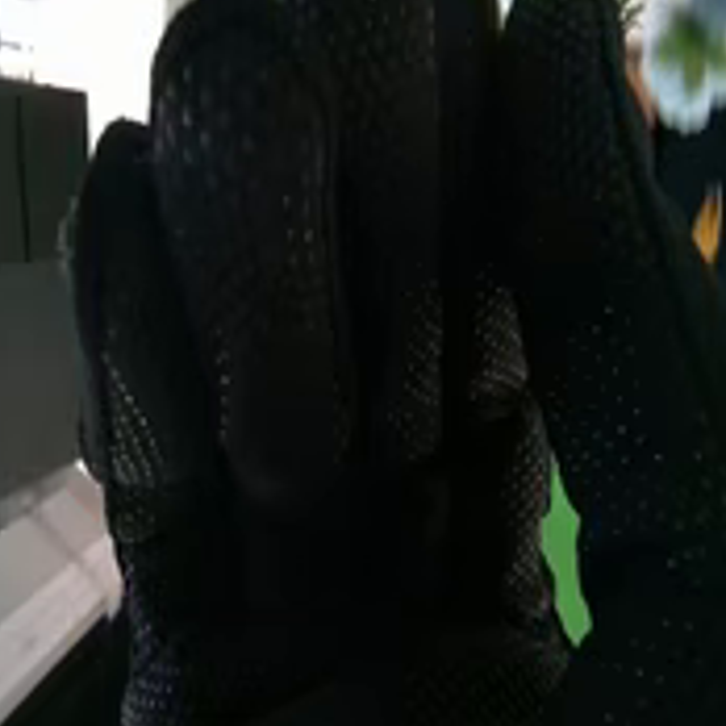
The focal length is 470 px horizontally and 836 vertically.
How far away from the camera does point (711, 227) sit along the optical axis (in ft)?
2.285

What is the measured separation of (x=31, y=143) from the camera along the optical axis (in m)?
0.645

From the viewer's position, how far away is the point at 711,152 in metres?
0.680

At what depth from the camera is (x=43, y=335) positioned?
2.291 feet

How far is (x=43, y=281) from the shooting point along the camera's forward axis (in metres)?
0.685

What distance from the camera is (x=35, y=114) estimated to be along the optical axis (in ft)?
2.117

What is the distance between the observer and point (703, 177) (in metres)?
0.690
